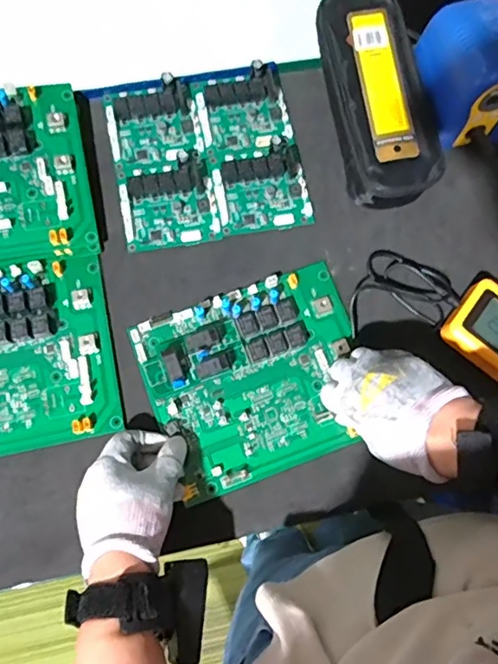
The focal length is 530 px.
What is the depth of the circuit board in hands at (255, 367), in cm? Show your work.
Edges: (151, 406), (352, 330)
Real size ~ 19.7 cm
Size in the image = sqrt((352 - 151)**2 + (406 - 330)**2) = 215 px
Depth = focal length * real size / size in the image = 530 * 19.7 / 215 = 48.6 cm
